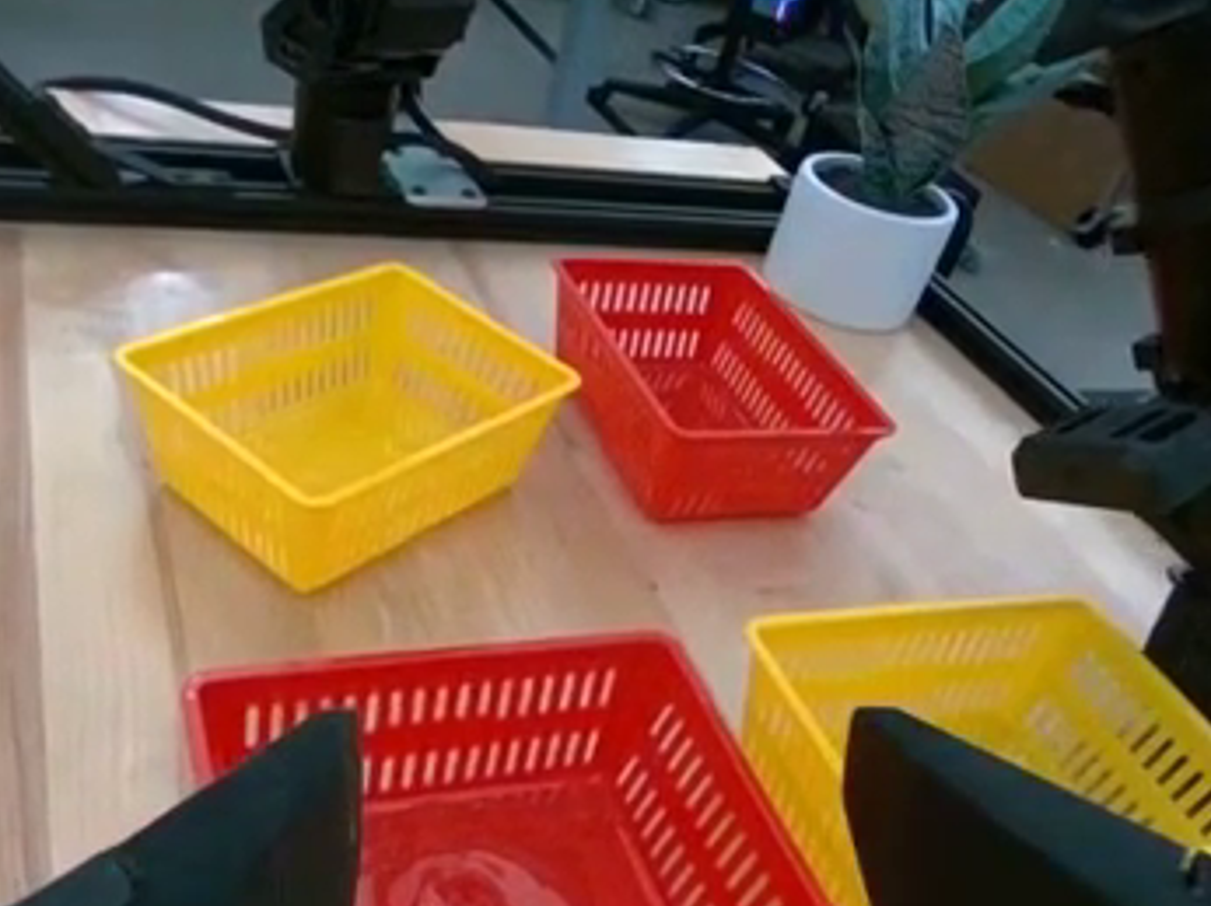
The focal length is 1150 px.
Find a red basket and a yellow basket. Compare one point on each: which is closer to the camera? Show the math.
Red basket: pixel (656, 337), depth ≈ 58.7 cm
Yellow basket: pixel (344, 407), depth ≈ 50.9 cm
Depths: 50.9 < 58.7
Closer: yellow basket
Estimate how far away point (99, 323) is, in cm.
52.9
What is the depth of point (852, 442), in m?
0.485
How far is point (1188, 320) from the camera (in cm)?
35.7
